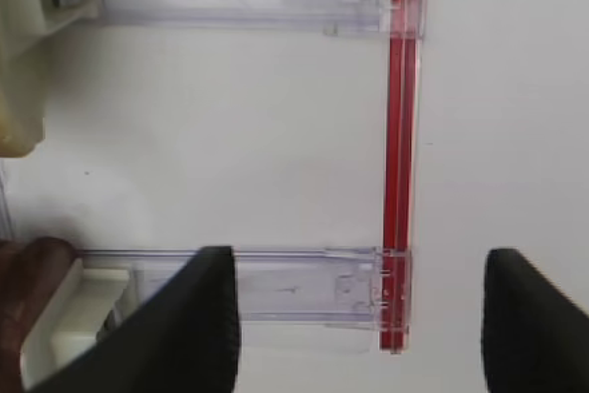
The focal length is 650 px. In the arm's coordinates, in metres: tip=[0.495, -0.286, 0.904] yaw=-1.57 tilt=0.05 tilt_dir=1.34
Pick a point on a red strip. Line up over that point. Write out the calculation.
Red strip: at (401, 126)
Going straight down, the gripper lands at: (377, 76)
Offset right in the picture: about 0.009 m
Offset up in the picture: about -0.020 m
Picture right, in the arm's axes = (cos(yaw), sin(yaw)) = (cos(-1.57), sin(-1.57)) = (0.001, -1.000)
Picture up, in the arm's axes = (-sin(yaw), cos(yaw)) = (1.000, 0.001)
Move = offset right * picture right + offset up * picture up = 0.009 * (0.001, -1.000) + (-0.020) * (1.000, 0.001) = (-0.020, -0.009) m
Target = tip + move = (0.495, -0.286) + (-0.020, -0.009) = (0.475, -0.295) m
Length of the move = sqrt((-0.020)^2 + (-0.009)^2) = 0.022 m
Lined up before the move (within 0.02 m)? 0.022 >= 0.02, so no
